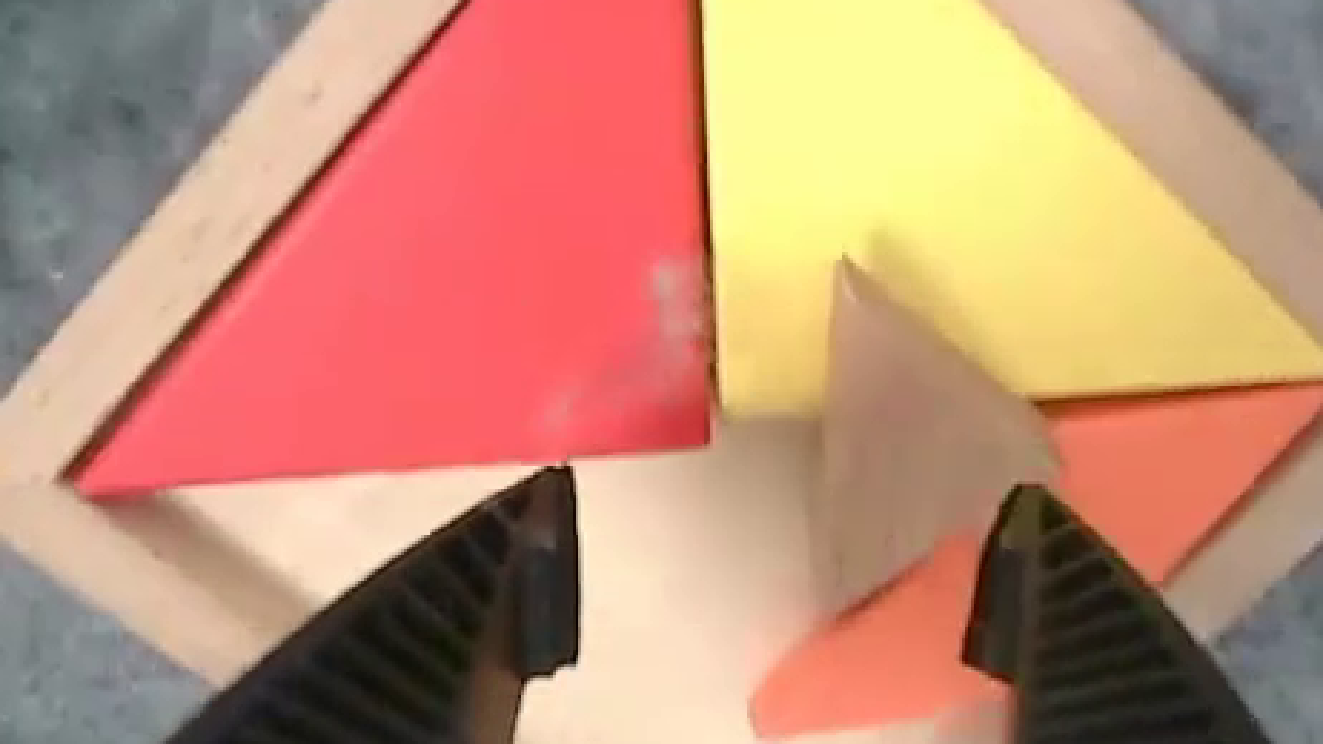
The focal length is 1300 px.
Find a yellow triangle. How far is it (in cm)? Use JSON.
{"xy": [892, 133], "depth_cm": 13.4}
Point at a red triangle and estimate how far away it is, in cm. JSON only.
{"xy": [476, 293], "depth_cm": 13.7}
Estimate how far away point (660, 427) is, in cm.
14.1
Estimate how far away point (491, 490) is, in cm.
14.9
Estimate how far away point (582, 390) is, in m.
0.140
